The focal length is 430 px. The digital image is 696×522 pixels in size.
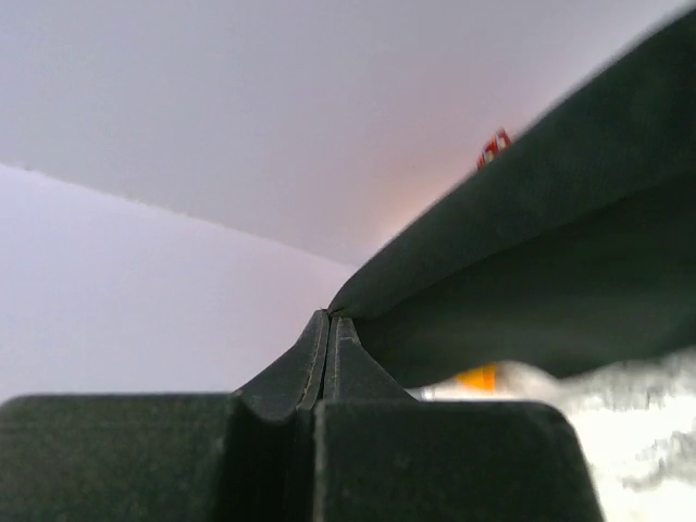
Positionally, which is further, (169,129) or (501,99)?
(501,99)

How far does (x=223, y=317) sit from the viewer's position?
0.492m

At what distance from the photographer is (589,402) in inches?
18.83

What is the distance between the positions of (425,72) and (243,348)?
0.361 m

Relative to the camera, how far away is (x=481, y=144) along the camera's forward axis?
55.8cm

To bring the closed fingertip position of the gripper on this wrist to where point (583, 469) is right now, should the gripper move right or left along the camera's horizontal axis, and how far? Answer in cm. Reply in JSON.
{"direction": "right", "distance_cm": 2.4}

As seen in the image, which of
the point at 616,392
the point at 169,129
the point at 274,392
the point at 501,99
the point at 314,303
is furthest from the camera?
the point at 314,303

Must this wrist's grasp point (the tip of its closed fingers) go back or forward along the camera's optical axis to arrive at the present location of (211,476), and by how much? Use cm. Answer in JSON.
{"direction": "back", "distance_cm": 11.5}

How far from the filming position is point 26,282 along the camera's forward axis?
365 mm

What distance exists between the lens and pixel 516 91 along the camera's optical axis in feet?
1.623

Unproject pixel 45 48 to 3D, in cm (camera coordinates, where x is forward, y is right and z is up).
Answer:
(33.9, -24.6, 17.5)

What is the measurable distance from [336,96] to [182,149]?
0.568 feet

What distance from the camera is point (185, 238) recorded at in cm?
51.2

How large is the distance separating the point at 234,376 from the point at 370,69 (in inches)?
13.81

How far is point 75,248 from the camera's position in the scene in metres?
0.412

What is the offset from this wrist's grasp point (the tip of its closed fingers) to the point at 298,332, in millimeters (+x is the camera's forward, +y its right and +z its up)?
(413, -63, -68)

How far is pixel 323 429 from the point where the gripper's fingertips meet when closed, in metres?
0.116

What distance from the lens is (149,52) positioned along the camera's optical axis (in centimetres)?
36.0

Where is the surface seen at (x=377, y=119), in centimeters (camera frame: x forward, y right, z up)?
(48.1, 3.1, 16.6)

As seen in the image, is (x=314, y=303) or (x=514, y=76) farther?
(x=314, y=303)

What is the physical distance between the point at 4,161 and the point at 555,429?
1.744 ft

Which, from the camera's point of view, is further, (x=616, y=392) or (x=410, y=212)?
(x=410, y=212)

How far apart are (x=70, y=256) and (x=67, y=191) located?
0.081m

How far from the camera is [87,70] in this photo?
36.0 centimetres

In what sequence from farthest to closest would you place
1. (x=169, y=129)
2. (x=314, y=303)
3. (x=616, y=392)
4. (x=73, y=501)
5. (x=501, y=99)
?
(x=314, y=303), (x=501, y=99), (x=616, y=392), (x=169, y=129), (x=73, y=501)

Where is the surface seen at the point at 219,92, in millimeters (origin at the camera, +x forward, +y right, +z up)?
(407, -127, 167)
